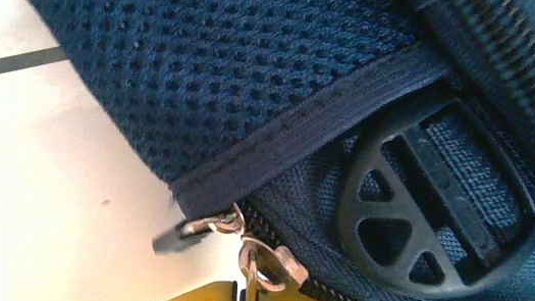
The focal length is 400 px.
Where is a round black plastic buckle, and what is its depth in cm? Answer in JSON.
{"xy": [470, 270], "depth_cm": 7.4}
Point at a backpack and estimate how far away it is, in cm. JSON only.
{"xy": [336, 71], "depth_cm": 7.5}
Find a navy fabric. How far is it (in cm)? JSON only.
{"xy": [201, 19], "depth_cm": 7.6}
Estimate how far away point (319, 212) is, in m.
0.076
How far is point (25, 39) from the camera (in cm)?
10.8
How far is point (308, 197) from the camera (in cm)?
7.6
